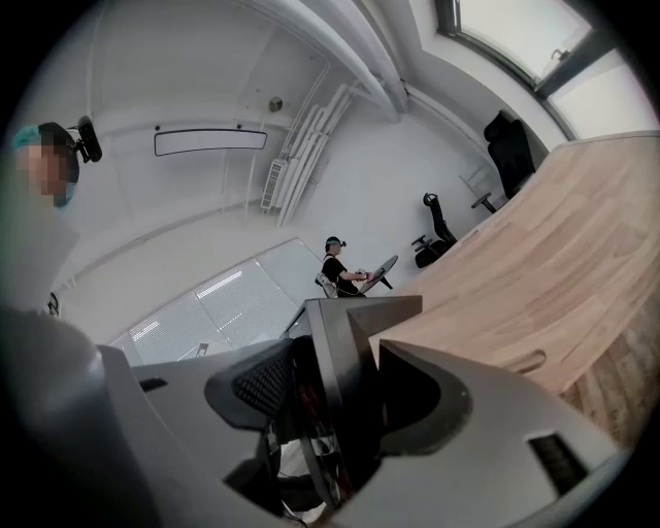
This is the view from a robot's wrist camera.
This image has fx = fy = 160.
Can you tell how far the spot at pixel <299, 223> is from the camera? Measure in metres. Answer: Roughly 3.41 metres from the viewpoint.
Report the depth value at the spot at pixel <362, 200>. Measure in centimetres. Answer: Roughly 248 centimetres.
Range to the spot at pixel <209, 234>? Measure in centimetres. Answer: I'd estimate 230 centimetres.
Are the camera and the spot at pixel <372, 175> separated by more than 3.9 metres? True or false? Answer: False.
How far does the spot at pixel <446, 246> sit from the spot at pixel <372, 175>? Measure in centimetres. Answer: ~152 centimetres
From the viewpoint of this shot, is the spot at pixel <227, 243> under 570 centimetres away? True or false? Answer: True.
